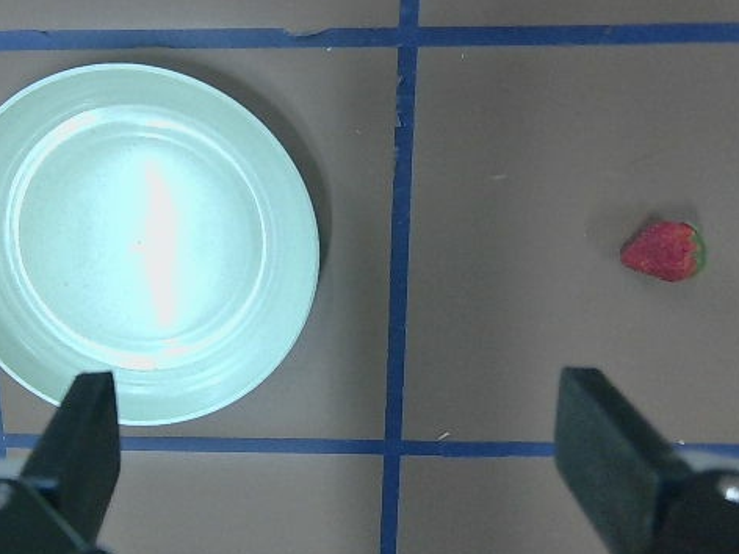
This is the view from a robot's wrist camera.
- fingertip distance (the plate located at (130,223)): 0.263 metres
- the strawberry located at (666,251) depth value: 0.372 metres
- left/right shift for the strawberry located at (666,251): right by 0.178 metres
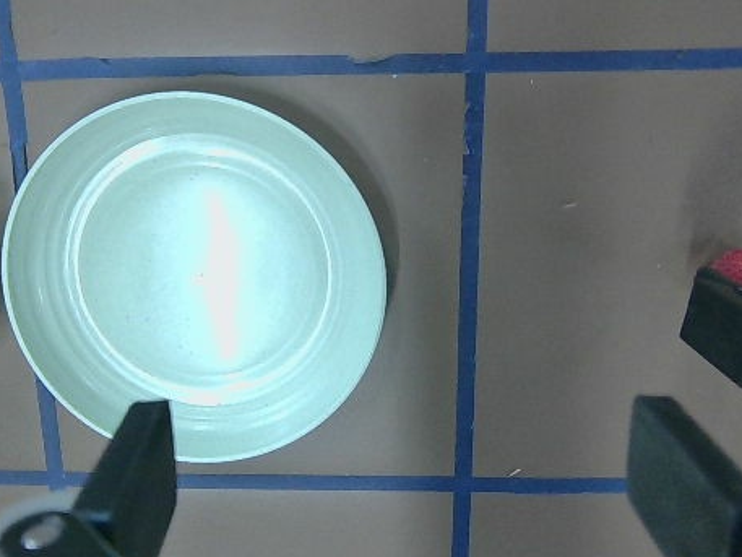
- fingertip distance (the plate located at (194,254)): 0.266 metres
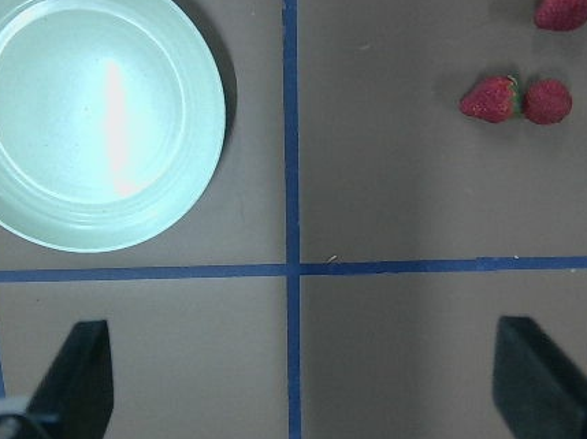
- fingertip distance (the plate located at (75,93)): 0.333 metres
